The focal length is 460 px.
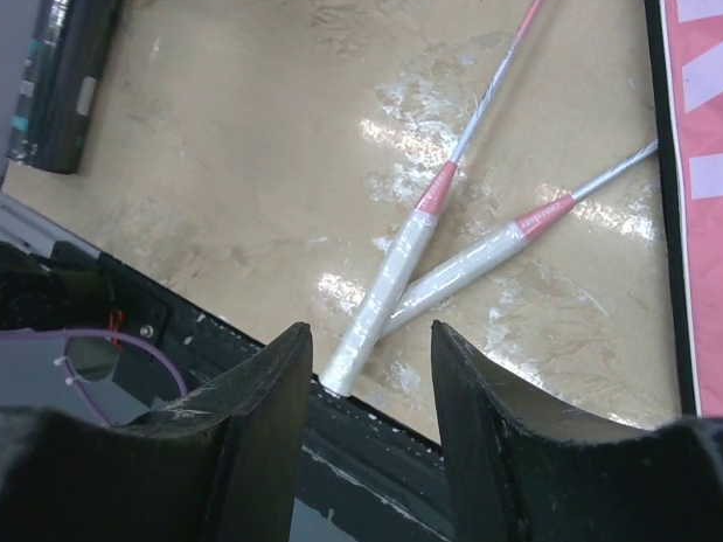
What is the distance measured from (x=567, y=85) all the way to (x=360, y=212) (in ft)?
0.65

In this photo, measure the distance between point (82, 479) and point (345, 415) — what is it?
15.76 inches

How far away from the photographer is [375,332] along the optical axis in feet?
1.21

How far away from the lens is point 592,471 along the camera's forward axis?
0.05 m

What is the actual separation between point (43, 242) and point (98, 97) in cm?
19.5

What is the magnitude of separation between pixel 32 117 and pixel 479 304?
1.778ft

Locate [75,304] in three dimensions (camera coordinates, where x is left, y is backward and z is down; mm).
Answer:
(291, -470, 34)

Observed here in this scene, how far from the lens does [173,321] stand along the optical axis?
1.651 ft

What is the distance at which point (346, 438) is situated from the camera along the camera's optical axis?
420 millimetres

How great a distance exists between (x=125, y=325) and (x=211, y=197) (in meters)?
0.18

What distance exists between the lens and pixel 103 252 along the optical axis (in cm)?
55.2

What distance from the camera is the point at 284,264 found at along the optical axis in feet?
1.49

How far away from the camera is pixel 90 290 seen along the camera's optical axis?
49.2 centimetres

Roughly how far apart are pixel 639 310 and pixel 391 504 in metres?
0.26

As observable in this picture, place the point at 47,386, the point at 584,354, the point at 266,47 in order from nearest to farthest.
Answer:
the point at 584,354 → the point at 266,47 → the point at 47,386

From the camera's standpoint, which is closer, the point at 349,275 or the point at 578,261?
the point at 578,261

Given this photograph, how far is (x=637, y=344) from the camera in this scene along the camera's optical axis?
0.33 m

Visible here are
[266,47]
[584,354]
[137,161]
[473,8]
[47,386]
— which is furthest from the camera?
[47,386]

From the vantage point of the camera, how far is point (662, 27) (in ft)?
0.98

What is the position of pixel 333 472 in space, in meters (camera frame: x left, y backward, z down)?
(0.026, -0.422, 0.186)

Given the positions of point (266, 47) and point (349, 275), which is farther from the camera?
point (266, 47)

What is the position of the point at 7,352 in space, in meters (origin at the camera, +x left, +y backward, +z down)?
(0.473, -0.618, 0.109)

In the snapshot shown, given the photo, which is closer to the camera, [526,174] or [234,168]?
[526,174]
